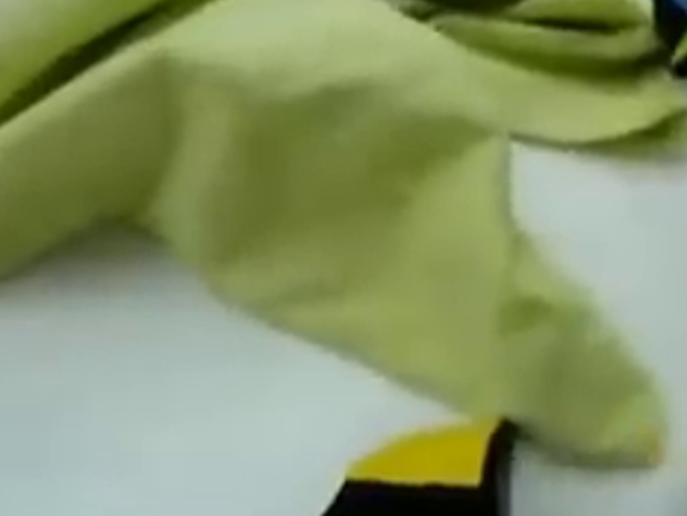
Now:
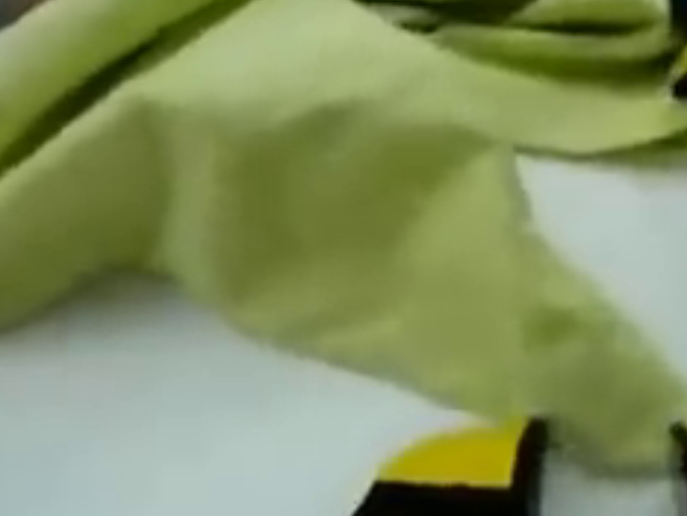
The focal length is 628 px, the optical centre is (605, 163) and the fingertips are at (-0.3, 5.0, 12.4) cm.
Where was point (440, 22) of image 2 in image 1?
[436, 10]
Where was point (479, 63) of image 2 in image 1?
[478, 53]
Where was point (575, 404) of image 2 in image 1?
[546, 398]
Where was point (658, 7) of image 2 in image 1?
[643, 9]
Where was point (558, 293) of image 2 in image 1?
[535, 280]
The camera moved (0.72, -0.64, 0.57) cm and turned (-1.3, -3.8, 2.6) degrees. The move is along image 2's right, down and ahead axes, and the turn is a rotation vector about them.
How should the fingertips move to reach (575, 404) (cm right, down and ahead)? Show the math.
In image 1: (546, 398)
Lens distortion: too large to triangulate
Estimated depth ≈ 12.1 cm
Right of the camera ≈ -0.6 cm
Down from the camera ≈ 4.9 cm
From the fingertips = (right, down, depth) - fingertips = (-0.6, 4.9, 12.1) - (-0.3, 5.0, 12.4) = (-0.3, -0.1, -0.3) cm
Between the fingers? yes
